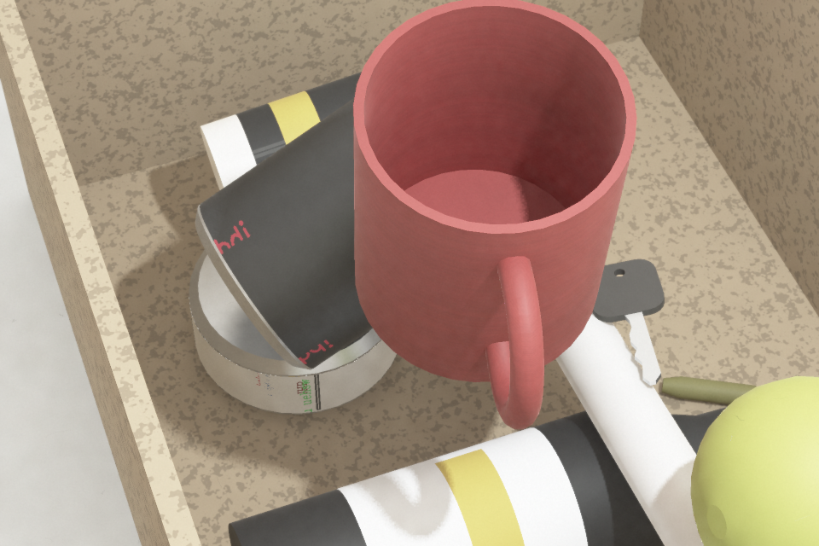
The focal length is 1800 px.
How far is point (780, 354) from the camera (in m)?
0.736
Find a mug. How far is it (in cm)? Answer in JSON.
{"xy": [490, 156], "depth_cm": 61.6}
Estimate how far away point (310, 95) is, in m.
0.722
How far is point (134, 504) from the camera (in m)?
0.641
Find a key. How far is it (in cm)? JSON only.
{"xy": [632, 305], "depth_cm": 64.9}
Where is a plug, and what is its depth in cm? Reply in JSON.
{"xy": [704, 389], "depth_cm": 71.5}
